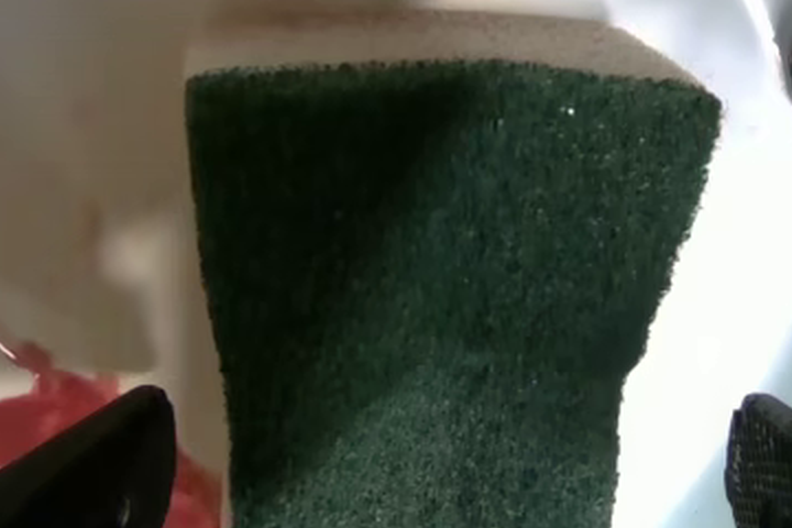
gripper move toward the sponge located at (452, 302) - right 1 millimeter; up 25 millimeters; back 7 millimeters
